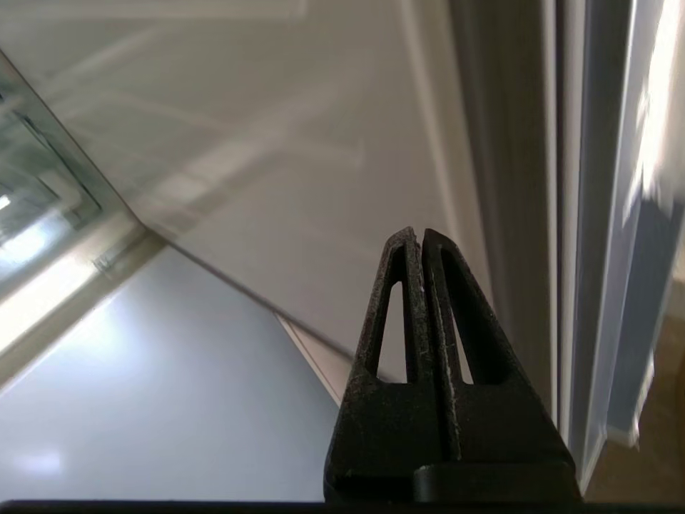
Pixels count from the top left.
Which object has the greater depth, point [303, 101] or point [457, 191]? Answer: Point [303, 101].
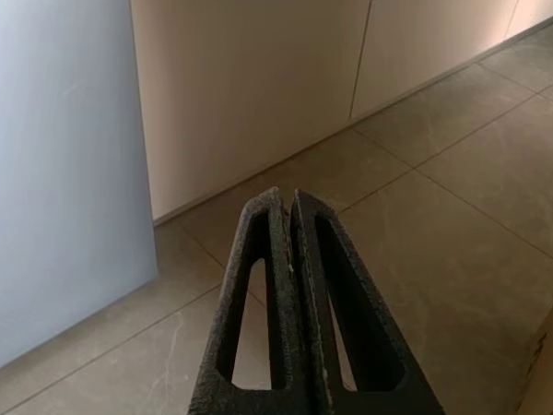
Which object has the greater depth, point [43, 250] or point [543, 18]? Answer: Point [543, 18].
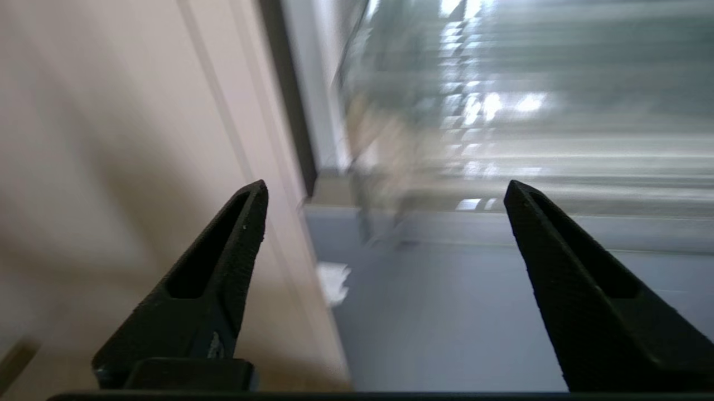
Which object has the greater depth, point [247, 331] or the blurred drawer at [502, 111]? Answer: Point [247, 331].
